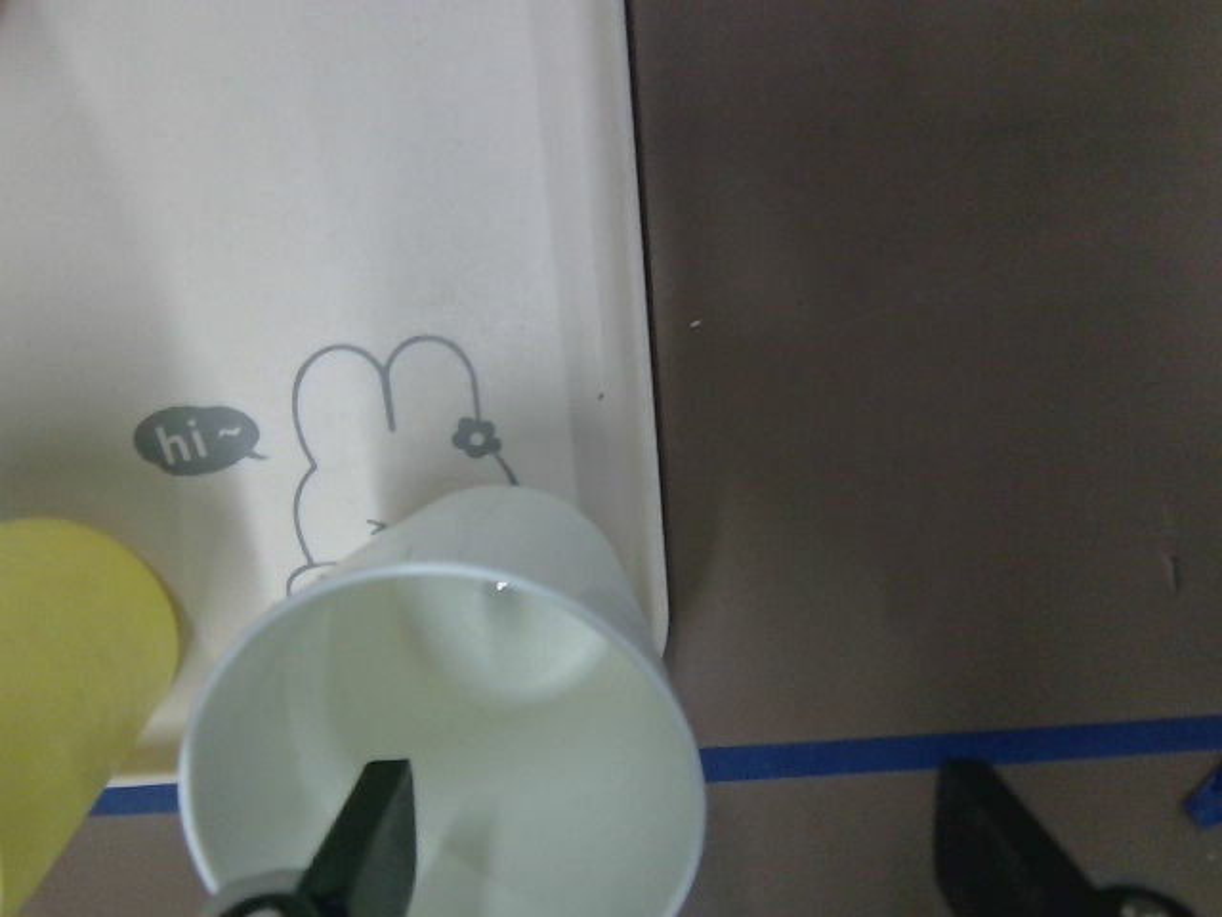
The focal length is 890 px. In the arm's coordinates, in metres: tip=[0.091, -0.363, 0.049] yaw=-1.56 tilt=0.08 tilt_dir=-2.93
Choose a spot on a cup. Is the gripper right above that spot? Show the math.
Cup: pixel (478, 648)
Where the gripper would land: (684, 779)
Error right in the picture ~ -0.045 m
Error up in the picture ~ 0.003 m
Picture right, in the arm's axes = (cos(yaw), sin(yaw)) = (cos(-1.56), sin(-1.56)) = (0.011, -1.000)
Picture up, in the arm's axes = (-sin(yaw), cos(yaw)) = (1.000, 0.011)
Move = error right * picture right + error up * picture up = -0.045 * (0.011, -1.000) + 0.003 * (1.000, 0.011) = (0.003, 0.045) m
New position = tip + move = (0.091, -0.363) + (0.003, 0.045) = (0.094, -0.318) m
Length of the move = sqrt(0.003**2 + 0.045**2) = 0.045 m
Lined up (within 0.02 m)? 0.045 >= 0.02, so no
